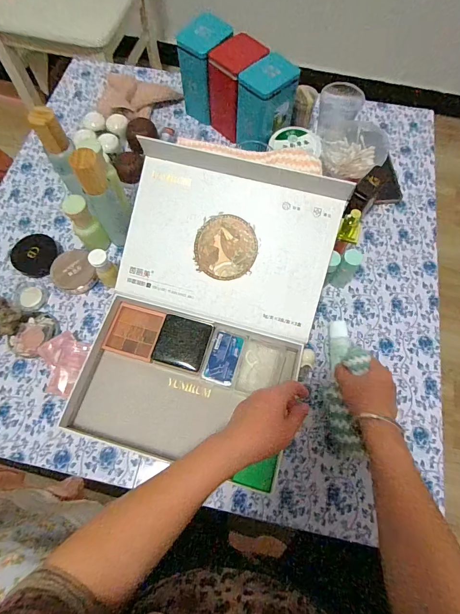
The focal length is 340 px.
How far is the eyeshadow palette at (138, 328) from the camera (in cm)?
49.0
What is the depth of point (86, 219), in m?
0.503
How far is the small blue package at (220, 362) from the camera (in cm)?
46.9
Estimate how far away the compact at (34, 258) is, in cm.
55.0
